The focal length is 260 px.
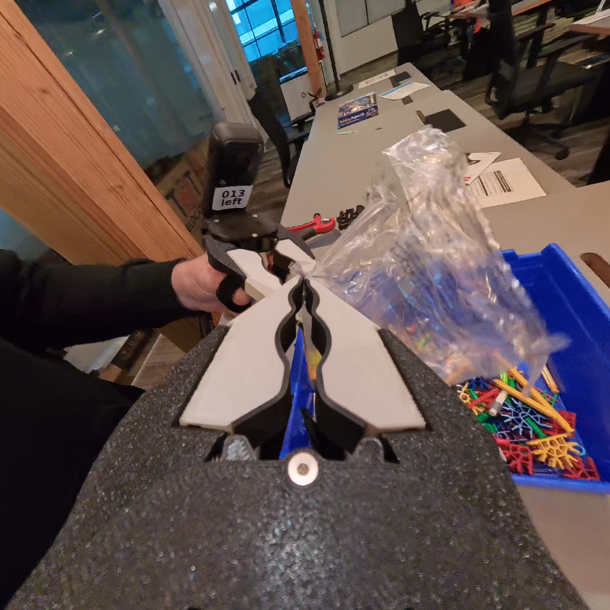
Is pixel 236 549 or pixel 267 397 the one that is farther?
pixel 267 397

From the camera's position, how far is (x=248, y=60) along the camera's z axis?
466.7 cm

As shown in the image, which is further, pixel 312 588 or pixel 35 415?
pixel 35 415

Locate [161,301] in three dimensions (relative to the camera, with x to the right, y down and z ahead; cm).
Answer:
(-18.8, -0.4, 33.5)

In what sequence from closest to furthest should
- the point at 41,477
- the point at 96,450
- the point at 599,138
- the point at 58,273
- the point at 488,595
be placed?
the point at 488,595
the point at 41,477
the point at 96,450
the point at 58,273
the point at 599,138

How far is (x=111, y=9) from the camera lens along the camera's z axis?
87.35 inches

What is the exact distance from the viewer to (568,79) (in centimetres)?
167.8

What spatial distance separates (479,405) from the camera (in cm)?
26.5

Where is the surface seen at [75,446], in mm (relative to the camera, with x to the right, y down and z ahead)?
(-247, 152, 275)

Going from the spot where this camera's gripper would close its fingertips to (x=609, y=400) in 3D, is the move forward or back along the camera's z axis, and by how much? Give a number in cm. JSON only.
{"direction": "forward", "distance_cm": 5.0}

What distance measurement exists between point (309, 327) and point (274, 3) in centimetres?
682.4

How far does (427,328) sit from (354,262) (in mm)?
58

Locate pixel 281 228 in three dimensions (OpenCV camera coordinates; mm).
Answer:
(-26, -83, 278)

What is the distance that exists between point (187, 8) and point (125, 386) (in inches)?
196.35

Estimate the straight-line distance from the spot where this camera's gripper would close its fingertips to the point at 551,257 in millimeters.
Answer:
272

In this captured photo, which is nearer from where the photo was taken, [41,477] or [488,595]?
[488,595]

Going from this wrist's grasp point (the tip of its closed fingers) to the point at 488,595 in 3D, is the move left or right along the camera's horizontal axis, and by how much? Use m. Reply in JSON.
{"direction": "right", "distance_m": 0.026}

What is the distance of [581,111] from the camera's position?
2.097m

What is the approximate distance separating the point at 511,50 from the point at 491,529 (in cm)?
267.7

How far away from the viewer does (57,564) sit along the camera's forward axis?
0.042 metres

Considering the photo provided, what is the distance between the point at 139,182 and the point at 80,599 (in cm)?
65.8

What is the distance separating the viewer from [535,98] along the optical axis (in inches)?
68.71

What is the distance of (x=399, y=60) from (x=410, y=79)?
105.55 inches

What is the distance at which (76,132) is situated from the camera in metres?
0.431

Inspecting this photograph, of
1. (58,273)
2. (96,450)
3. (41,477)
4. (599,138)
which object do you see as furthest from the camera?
(599,138)

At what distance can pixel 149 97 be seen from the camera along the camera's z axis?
250.3cm

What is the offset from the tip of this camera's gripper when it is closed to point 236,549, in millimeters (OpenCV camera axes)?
(-12, 54, -111)
